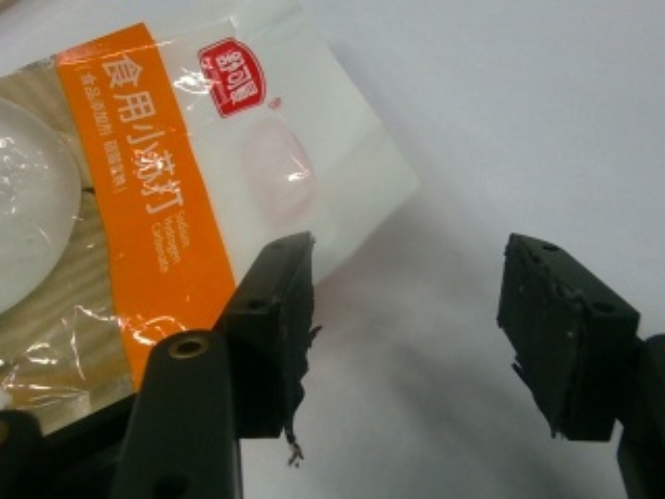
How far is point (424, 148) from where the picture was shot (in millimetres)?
191

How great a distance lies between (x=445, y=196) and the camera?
0.584 ft

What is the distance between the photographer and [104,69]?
0.613 ft

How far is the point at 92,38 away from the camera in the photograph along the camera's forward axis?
27.3 cm

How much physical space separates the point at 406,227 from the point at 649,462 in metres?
0.121

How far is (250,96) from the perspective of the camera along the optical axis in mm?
176

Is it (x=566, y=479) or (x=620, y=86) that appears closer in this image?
(x=566, y=479)

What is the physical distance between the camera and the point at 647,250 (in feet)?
0.512

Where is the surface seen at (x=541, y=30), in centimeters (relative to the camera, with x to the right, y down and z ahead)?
(10.4, -10.9, 21.7)

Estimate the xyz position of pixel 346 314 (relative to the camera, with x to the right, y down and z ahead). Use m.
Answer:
(0.005, 0.023, 0.161)

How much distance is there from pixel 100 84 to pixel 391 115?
120 millimetres

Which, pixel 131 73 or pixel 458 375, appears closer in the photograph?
pixel 458 375

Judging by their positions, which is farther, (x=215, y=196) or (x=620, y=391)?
(x=215, y=196)

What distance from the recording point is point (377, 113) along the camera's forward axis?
204 mm

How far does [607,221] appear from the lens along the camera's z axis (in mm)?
164

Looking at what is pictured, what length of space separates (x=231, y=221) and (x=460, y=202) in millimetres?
87

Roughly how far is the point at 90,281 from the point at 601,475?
170 mm

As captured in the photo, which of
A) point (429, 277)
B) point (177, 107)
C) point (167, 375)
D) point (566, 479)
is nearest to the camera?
point (167, 375)

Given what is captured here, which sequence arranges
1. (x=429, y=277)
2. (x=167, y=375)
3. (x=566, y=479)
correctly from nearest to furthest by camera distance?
(x=167, y=375) < (x=566, y=479) < (x=429, y=277)

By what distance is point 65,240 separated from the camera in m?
0.165

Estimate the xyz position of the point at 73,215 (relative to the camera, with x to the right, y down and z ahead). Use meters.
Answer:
(-0.093, -0.012, 0.169)

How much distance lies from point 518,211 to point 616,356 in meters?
0.110

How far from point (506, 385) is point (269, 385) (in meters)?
0.095
